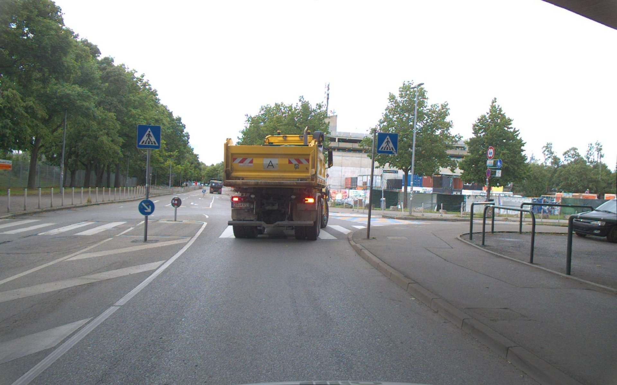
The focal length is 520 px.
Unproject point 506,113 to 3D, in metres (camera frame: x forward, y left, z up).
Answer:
(49.05, -18.23, 6.89)

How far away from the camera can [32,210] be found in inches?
915

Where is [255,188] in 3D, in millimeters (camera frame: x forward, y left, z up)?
(14507, 1622, 18)

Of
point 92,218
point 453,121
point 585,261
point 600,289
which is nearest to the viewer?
point 600,289

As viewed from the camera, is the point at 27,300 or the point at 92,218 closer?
the point at 27,300

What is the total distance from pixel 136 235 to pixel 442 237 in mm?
9040

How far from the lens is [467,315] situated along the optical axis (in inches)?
229

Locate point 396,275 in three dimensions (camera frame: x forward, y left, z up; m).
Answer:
(8.54, -1.36, -1.35)

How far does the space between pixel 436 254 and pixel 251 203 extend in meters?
5.70

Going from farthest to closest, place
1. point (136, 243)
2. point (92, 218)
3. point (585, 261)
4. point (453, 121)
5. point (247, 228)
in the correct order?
1. point (453, 121)
2. point (92, 218)
3. point (247, 228)
4. point (136, 243)
5. point (585, 261)

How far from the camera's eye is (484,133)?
49522mm

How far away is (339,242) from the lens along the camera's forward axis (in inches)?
566

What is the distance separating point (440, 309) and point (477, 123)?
45797 mm

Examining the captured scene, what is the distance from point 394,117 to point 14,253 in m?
41.1

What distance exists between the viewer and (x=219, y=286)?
7.79m

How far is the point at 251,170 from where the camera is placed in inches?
549

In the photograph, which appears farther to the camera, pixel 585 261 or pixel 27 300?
pixel 585 261

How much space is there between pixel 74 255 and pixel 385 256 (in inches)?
248

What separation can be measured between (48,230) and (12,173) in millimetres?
29845

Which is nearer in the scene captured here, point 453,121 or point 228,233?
point 228,233

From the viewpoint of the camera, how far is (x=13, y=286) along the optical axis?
24.1ft

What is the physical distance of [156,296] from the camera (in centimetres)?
699

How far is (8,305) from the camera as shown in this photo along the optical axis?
6.28 meters
